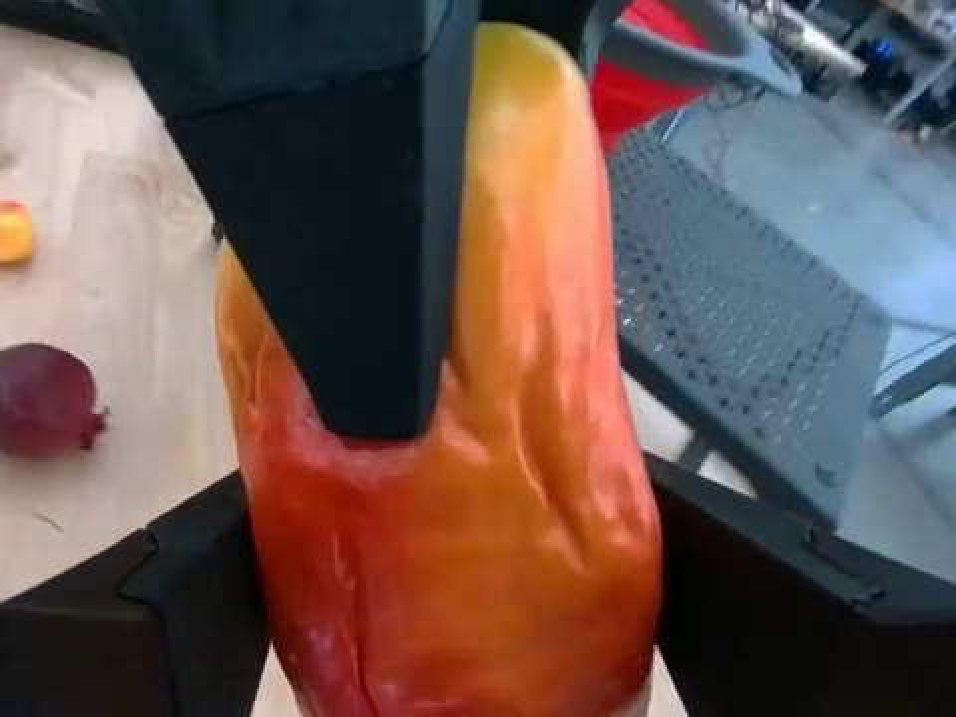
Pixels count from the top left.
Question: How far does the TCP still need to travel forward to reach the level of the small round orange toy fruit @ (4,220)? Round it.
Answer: 23 cm ahead.

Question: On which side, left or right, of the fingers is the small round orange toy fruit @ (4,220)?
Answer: Confirmed: left.

